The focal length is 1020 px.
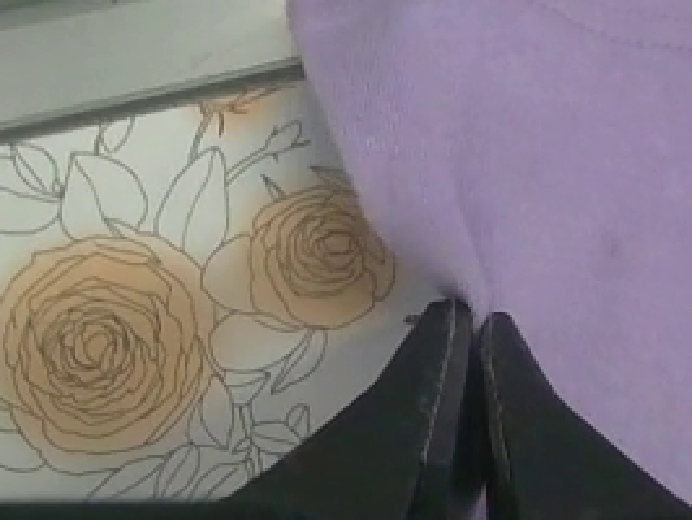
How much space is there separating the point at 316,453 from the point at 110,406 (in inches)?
3.92

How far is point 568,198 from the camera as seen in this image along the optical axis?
0.587 feet

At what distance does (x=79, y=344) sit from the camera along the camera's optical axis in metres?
0.186

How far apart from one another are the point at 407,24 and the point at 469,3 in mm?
13

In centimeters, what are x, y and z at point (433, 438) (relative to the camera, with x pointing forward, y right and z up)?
(9.5, 0.8, -1.6)

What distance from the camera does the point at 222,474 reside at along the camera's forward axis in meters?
0.181

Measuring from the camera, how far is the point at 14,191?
0.627 ft

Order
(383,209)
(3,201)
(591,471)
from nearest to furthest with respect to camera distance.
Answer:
(591,471) < (383,209) < (3,201)

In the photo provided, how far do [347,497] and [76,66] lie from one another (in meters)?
0.140

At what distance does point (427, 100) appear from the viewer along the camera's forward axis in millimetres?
175

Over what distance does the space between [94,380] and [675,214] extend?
0.351ft

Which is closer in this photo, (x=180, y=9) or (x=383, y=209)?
(x=383, y=209)

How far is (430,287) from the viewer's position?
185 mm

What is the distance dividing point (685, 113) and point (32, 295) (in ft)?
0.403

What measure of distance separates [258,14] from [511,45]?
0.051 meters

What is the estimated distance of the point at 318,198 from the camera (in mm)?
188

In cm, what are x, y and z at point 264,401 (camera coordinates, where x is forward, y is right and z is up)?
(18.3, -1.4, -2.5)

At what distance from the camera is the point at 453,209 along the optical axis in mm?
170

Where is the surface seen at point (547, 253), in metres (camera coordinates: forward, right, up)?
(0.177, 0.035, 0.001)

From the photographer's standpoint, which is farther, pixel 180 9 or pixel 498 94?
pixel 180 9

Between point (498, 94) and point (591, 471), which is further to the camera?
point (498, 94)

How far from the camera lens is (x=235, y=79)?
0.196m

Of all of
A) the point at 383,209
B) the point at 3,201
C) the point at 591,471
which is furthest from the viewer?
the point at 3,201
